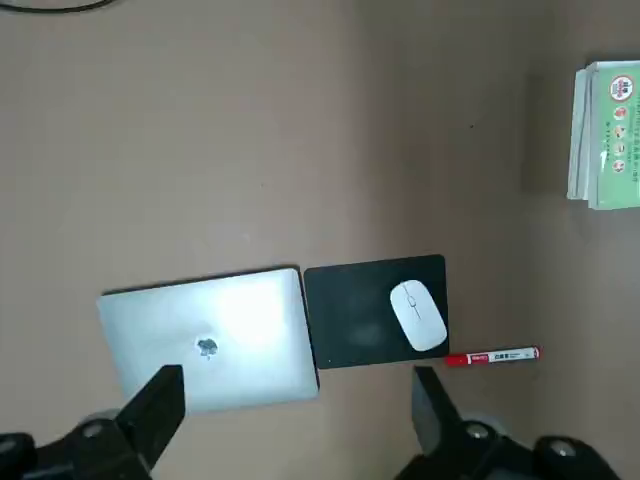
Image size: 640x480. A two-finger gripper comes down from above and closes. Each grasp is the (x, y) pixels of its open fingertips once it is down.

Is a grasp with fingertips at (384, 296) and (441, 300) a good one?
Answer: Yes

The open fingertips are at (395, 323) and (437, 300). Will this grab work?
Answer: Yes

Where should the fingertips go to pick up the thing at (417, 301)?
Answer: [[393, 323], [440, 301]]

